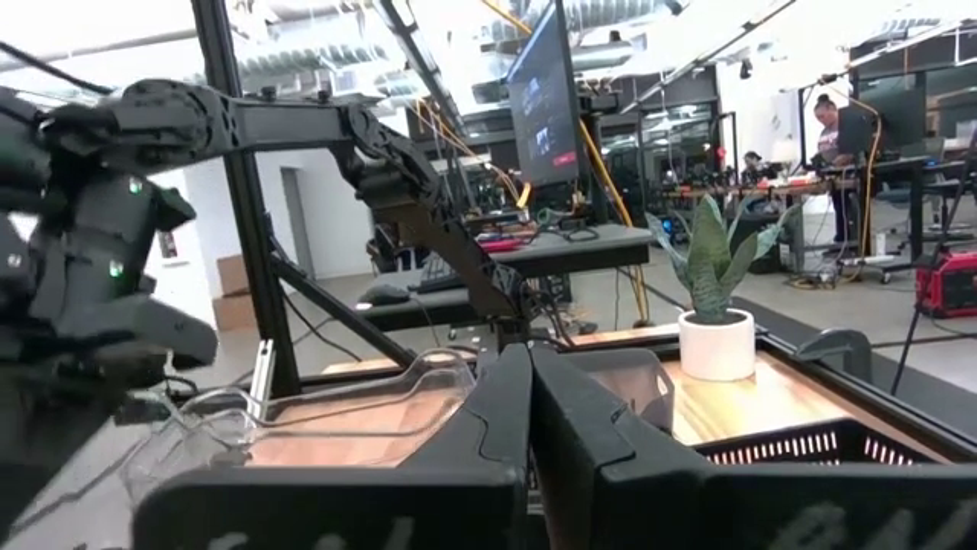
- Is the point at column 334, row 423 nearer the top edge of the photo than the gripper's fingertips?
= no
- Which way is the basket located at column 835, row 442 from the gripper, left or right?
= right
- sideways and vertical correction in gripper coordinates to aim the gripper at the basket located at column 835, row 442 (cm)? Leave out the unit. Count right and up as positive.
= 29.0, -22.3
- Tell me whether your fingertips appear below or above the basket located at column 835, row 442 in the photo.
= above
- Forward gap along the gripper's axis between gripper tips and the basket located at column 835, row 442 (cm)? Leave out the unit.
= 24.6
